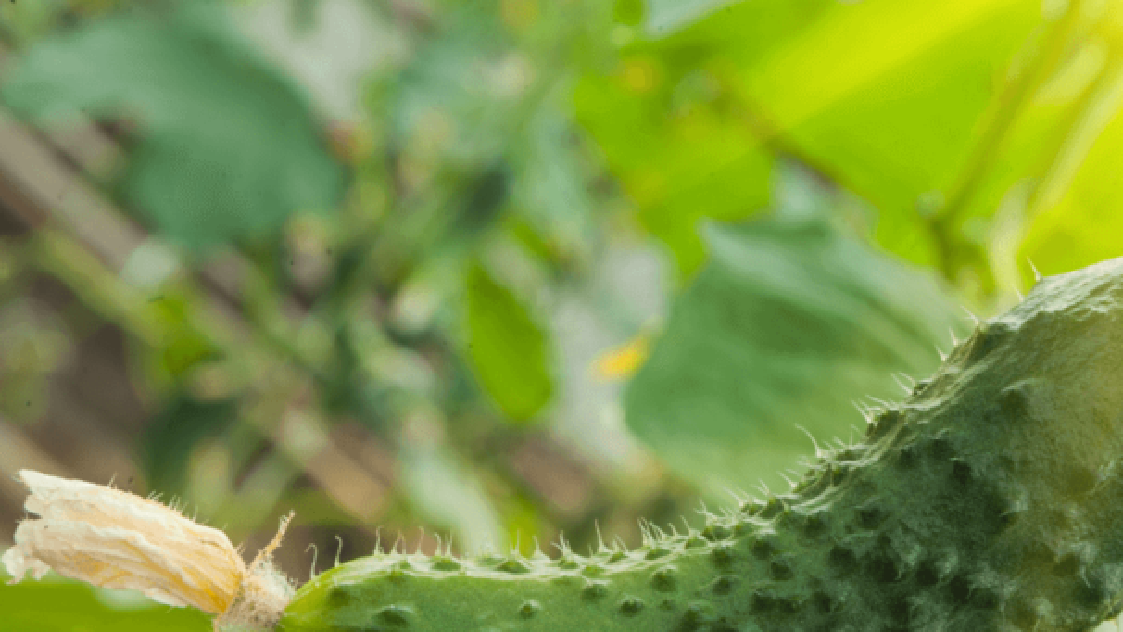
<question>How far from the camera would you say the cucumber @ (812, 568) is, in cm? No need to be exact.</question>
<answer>14 centimeters, roughly.</answer>
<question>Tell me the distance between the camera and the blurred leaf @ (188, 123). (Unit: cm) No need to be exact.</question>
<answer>Around 45 centimeters.</answer>
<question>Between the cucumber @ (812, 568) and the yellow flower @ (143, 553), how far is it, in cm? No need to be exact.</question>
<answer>Roughly 6 centimeters in a straight line.</answer>
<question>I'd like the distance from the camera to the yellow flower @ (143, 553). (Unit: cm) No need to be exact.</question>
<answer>The depth is 13 centimeters.</answer>
